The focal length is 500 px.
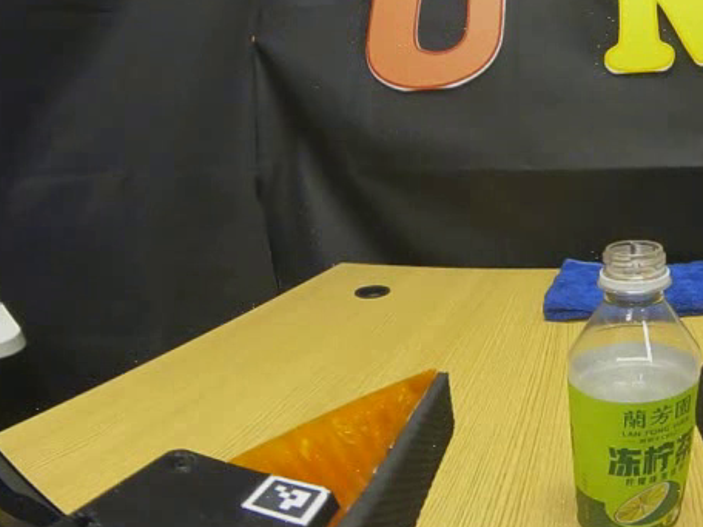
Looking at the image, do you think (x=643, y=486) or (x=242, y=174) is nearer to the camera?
(x=643, y=486)

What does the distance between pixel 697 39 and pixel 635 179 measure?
0.874 ft

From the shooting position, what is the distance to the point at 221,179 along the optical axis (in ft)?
3.03

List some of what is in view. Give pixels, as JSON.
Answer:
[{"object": "uncapped clear water bottle", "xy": [634, 398]}]

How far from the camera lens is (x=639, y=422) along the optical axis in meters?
0.16

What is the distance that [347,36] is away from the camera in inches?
31.80

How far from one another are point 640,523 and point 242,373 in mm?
405

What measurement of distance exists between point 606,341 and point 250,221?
861 mm

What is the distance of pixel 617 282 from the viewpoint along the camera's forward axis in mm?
166

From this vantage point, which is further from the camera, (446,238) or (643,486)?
(446,238)

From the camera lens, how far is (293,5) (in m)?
0.86

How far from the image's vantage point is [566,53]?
2.027 ft

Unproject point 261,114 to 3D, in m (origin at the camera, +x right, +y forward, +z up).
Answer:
(-0.194, 0.925, 0.309)

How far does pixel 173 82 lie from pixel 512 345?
0.77 metres

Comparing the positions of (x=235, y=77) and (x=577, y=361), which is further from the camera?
(x=235, y=77)

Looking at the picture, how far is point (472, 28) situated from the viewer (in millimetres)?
686

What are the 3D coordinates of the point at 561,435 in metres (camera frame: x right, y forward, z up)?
(0.138, 0.322, -0.149)

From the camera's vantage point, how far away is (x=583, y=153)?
0.64m
